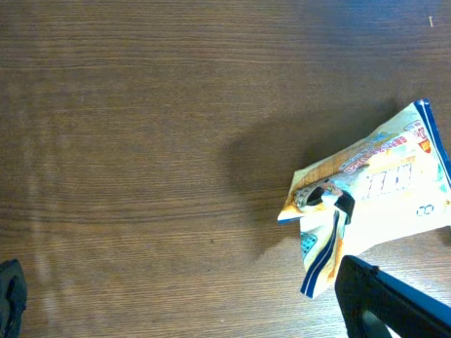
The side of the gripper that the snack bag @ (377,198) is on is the right.
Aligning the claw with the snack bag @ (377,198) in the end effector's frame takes 18.5 cm to the right and 8.9 cm down.
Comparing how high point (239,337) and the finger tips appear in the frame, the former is lower.
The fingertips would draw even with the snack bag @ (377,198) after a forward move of 18.4 cm.
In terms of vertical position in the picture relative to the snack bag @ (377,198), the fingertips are further down.
